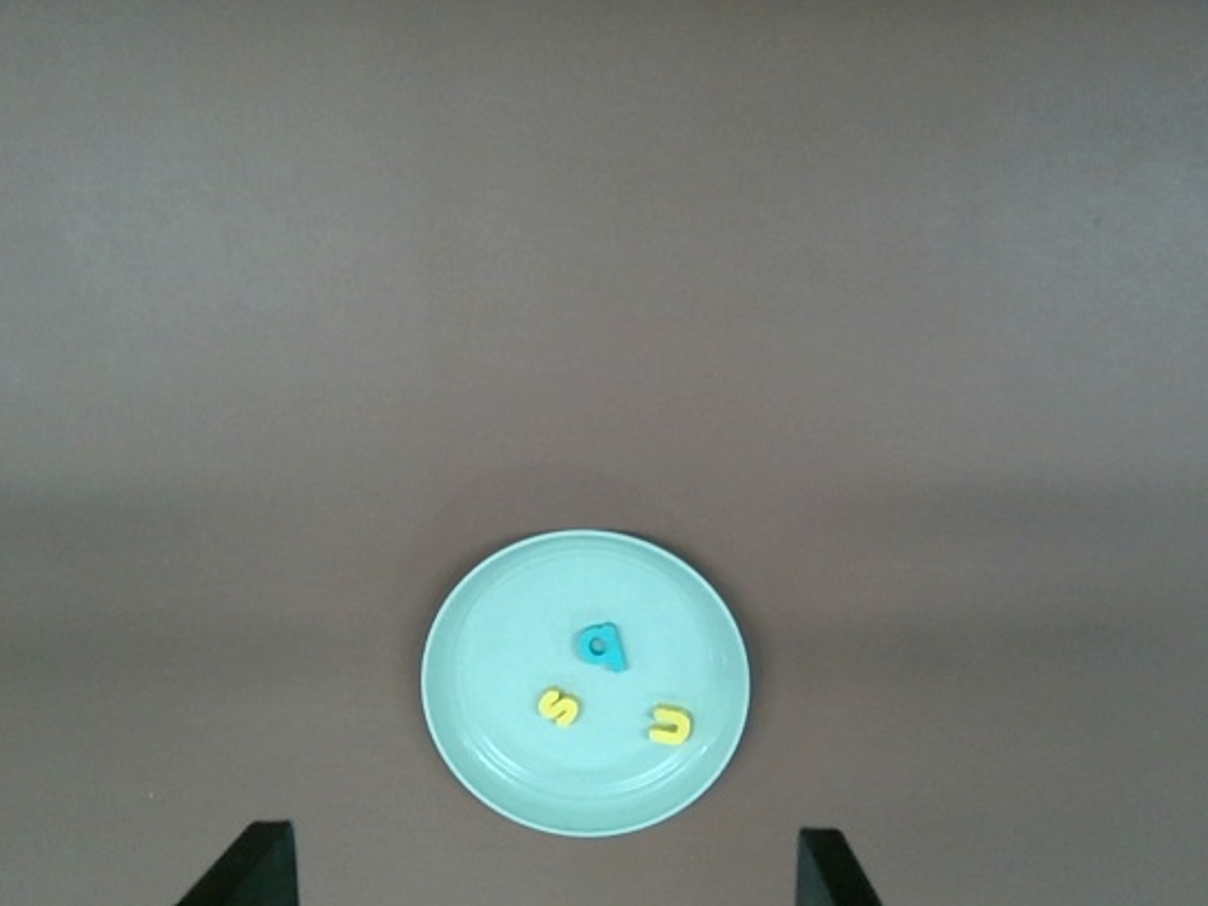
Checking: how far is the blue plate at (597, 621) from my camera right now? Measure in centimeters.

52.9

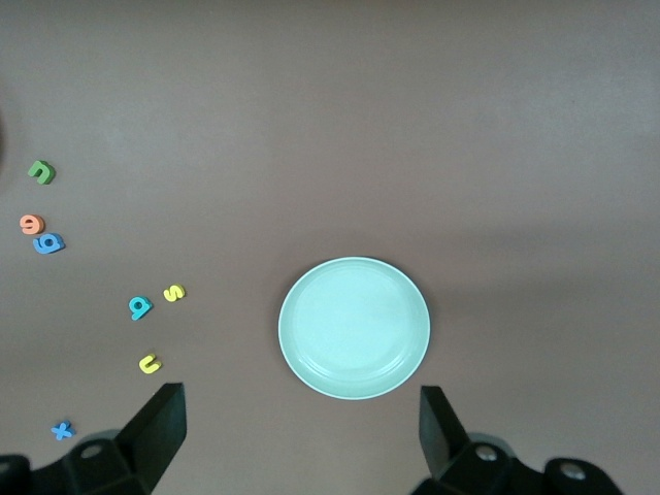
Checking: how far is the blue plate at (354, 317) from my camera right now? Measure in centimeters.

53.8

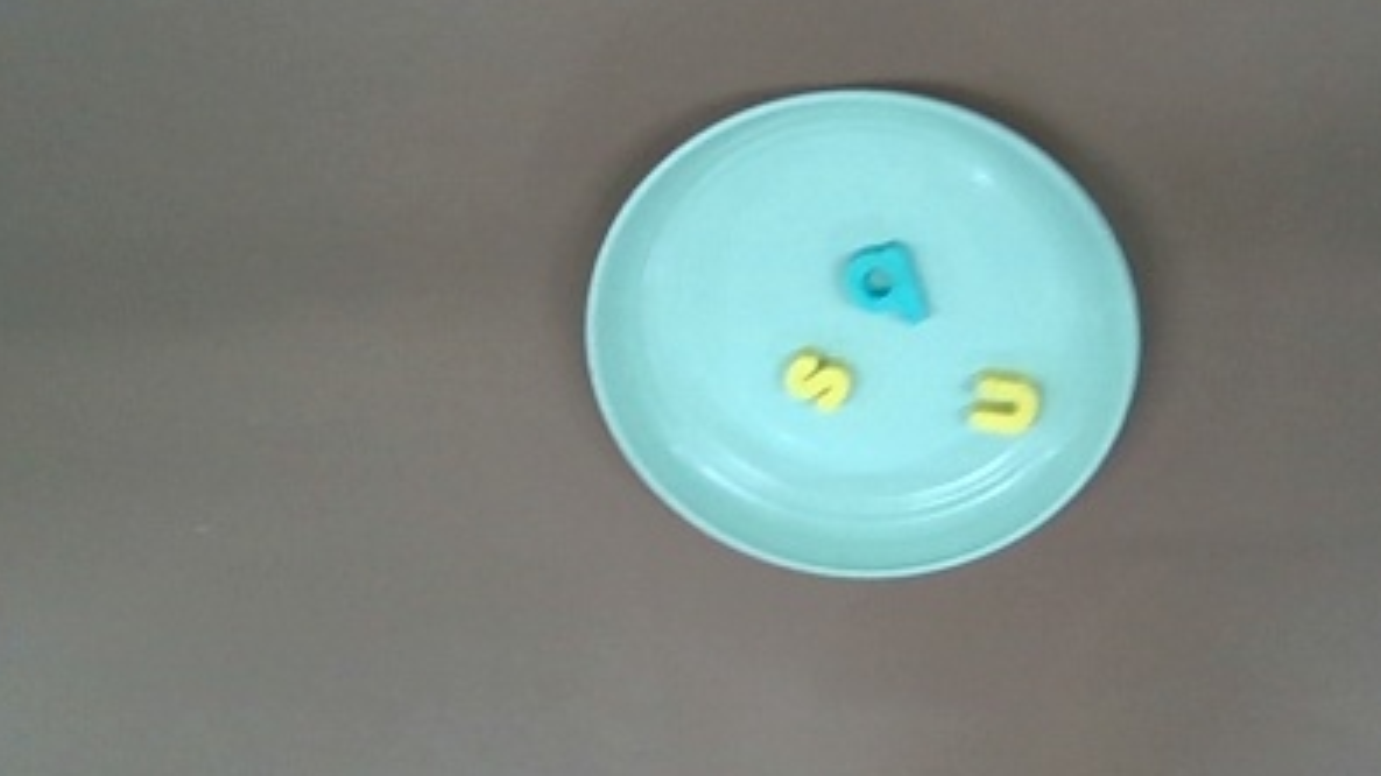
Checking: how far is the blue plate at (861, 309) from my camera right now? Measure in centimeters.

49.7

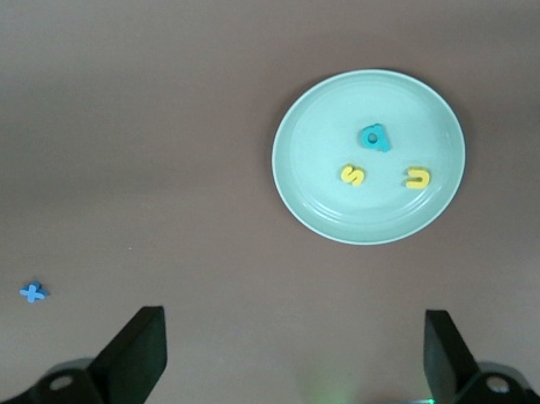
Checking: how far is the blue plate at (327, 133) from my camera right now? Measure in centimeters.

46.8

